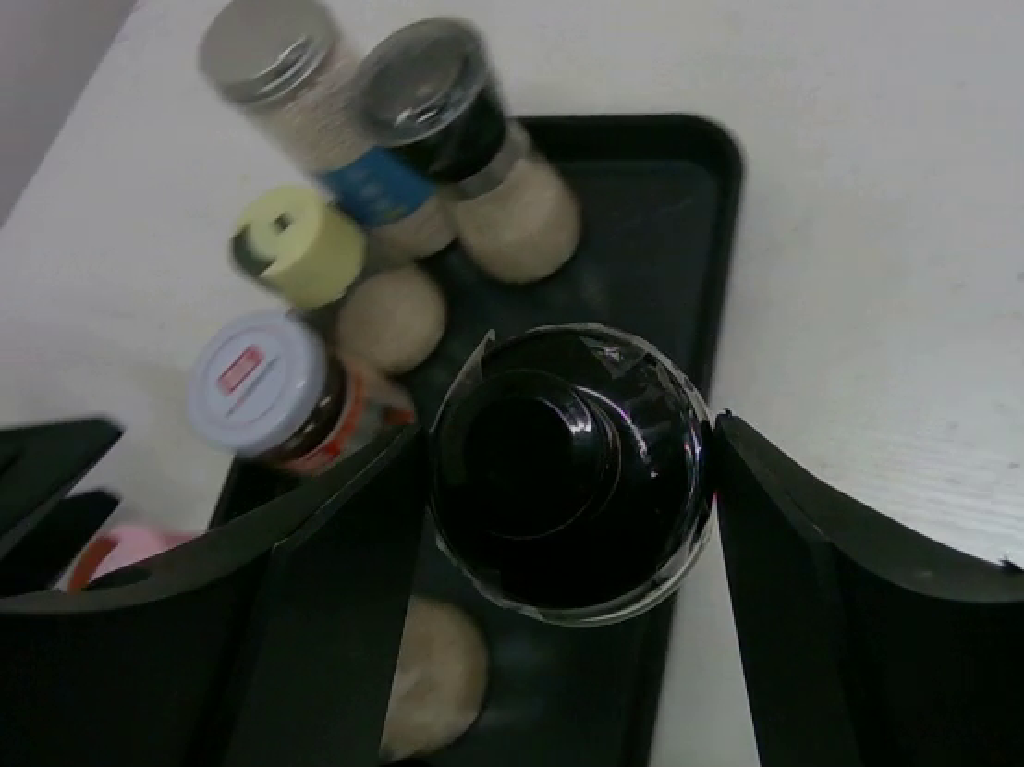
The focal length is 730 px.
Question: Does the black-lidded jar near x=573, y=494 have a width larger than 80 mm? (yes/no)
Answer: no

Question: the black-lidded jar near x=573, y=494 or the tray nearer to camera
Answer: the black-lidded jar

